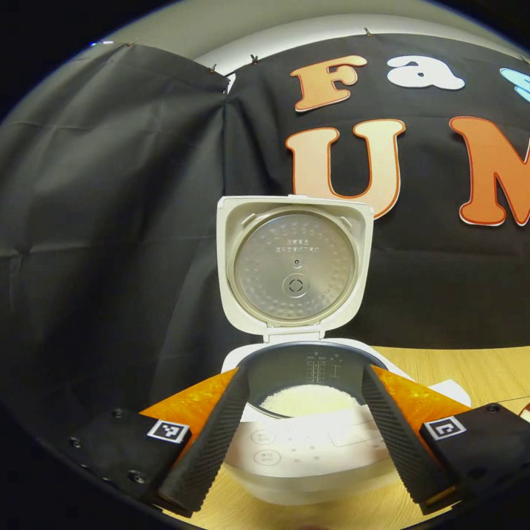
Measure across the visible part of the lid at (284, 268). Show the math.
Real span ≈ 22.8 cm
Endpoints: (218, 268), (367, 268)
Span in pixels = 367 − 218 = 149 px
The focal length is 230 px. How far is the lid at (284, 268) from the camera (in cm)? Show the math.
Depth = focal length × real span / span in pixels = 230 × 22.8 / 149 = 35.2 cm
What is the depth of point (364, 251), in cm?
35.2
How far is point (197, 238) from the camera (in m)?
0.67
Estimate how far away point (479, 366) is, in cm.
41.5
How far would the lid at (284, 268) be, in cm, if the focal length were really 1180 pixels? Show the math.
Depth = focal length × real span / span in pixels = 1180 × 22.8 / 149 = 180.6 cm
